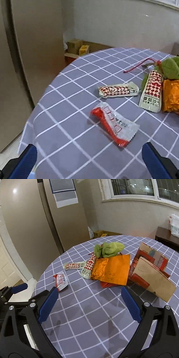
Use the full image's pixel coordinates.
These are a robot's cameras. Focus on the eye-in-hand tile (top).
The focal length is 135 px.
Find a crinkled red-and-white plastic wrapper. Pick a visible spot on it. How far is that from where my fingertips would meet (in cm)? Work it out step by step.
Where the fingertips would meet: pixel (88, 142), depth ~ 13.1 cm
Crinkled red-and-white plastic wrapper: pixel (115, 126), depth ~ 16.9 cm
Ahead = object depth - fingertip depth = 16.9 - 13.1 = 3.8 cm
Right of the fingertips ~ 3.4 cm
Down from the fingertips ~ -1.0 cm
Total distance = sqrt(ahead**2 + right**2 + down**2) = sqrt(3.8**2 + 3.4**2 + (-1.0)**2) = 5.2 cm
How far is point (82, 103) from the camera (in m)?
0.204
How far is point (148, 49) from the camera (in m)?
0.400
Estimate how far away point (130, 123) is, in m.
0.177
